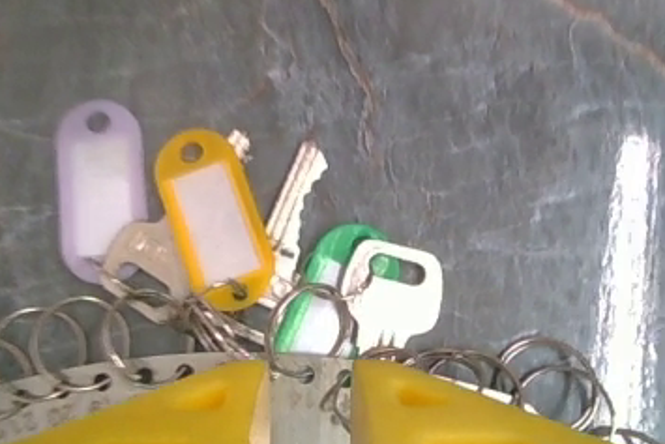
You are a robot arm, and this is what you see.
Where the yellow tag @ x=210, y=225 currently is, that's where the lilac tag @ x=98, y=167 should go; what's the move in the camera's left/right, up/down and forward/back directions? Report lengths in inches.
Right 1.2 inches / down 0.6 inches / back 0.3 inches
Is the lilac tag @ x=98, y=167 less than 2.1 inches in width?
Yes
